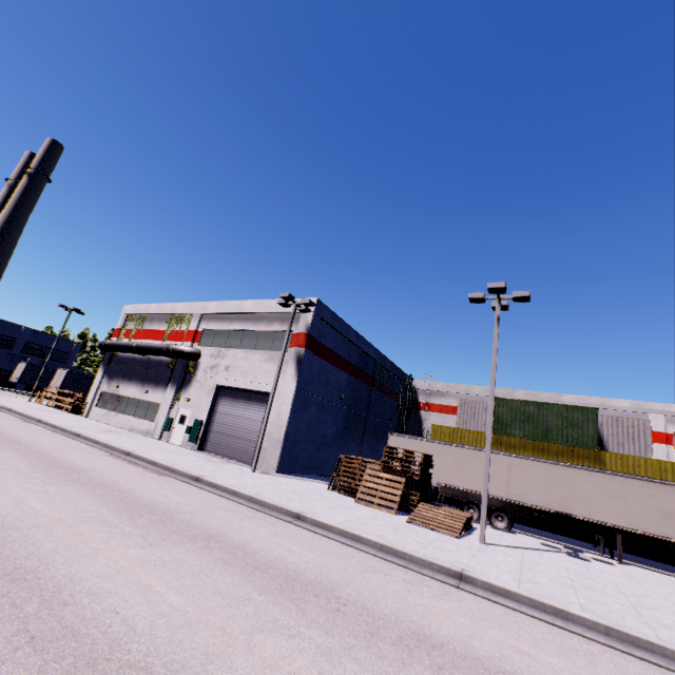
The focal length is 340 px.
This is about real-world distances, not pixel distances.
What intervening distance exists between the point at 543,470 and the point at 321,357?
14.7 m

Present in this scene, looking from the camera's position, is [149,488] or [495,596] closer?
[495,596]

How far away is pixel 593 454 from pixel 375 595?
21863mm

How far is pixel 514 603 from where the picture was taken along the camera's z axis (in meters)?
7.60

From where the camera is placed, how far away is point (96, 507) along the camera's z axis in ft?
27.3

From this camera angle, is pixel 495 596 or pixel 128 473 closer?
pixel 495 596

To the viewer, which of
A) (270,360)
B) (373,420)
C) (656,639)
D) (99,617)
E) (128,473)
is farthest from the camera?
(373,420)

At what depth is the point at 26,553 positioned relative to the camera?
5535 mm

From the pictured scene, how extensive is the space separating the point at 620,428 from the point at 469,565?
70.3 feet

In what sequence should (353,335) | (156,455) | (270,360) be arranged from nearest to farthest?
(156,455) < (270,360) < (353,335)

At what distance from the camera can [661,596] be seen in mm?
10109

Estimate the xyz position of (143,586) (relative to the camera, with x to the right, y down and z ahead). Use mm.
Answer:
(-3022, 3895, 5270)

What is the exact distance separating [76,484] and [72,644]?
7735mm

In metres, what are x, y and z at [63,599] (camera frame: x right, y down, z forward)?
(-3.69, 3.54, 4.55)

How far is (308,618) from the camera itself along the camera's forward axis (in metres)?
5.36

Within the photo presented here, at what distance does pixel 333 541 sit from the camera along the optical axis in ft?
31.6

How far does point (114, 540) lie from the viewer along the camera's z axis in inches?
264

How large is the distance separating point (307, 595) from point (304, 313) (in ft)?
56.7

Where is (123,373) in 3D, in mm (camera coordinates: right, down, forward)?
(-18974, 3233, 29984)

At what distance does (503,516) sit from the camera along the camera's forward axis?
16000 millimetres

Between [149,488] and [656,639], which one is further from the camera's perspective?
[149,488]

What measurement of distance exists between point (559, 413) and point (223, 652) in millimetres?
25239

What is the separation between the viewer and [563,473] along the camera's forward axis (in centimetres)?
1844
